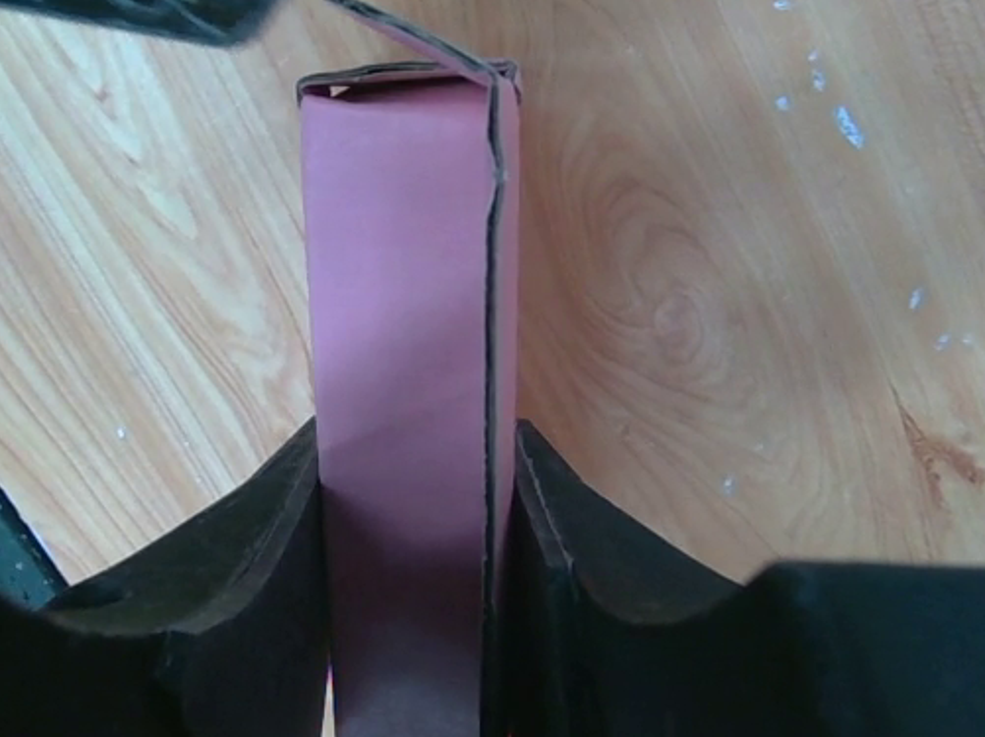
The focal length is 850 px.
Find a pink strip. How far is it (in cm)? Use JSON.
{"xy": [409, 173], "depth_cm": 9.3}
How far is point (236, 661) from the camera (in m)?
0.068
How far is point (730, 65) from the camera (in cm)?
16.2
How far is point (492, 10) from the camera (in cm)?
16.5
